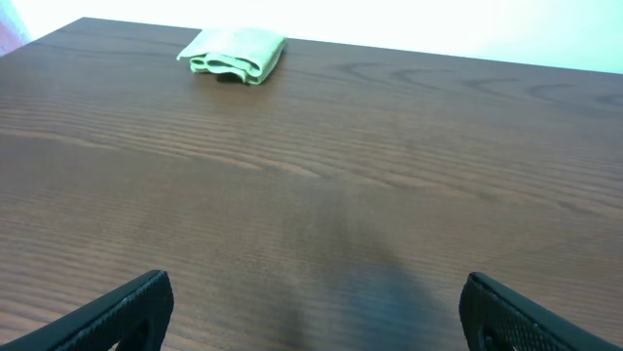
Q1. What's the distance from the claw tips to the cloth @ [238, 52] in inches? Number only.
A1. 16.2

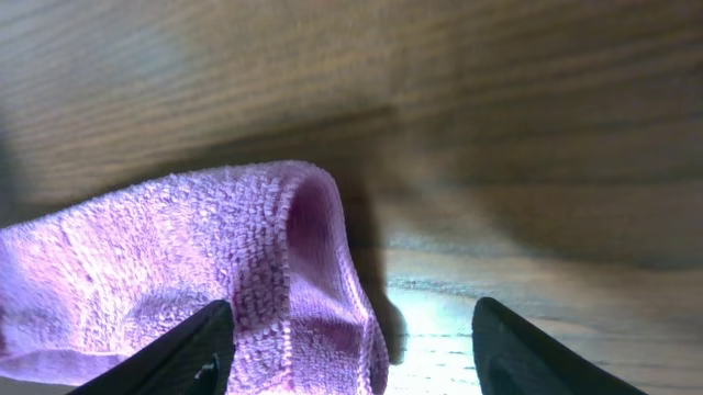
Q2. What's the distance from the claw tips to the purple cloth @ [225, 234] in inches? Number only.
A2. 2.4

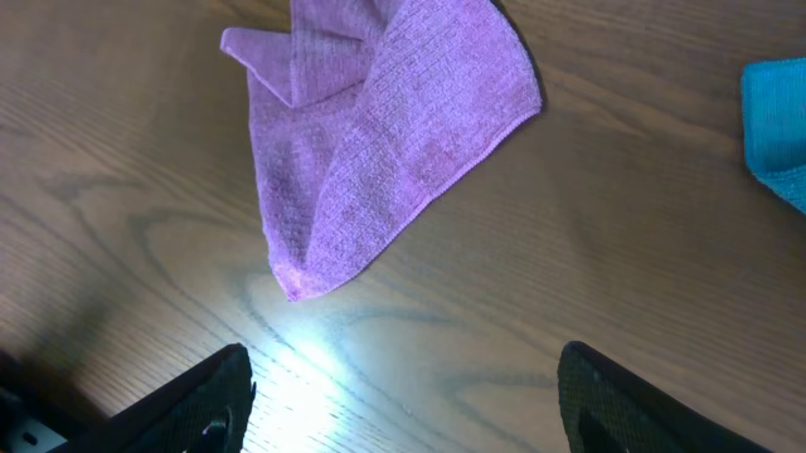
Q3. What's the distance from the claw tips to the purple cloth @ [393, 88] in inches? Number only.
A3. 10.7

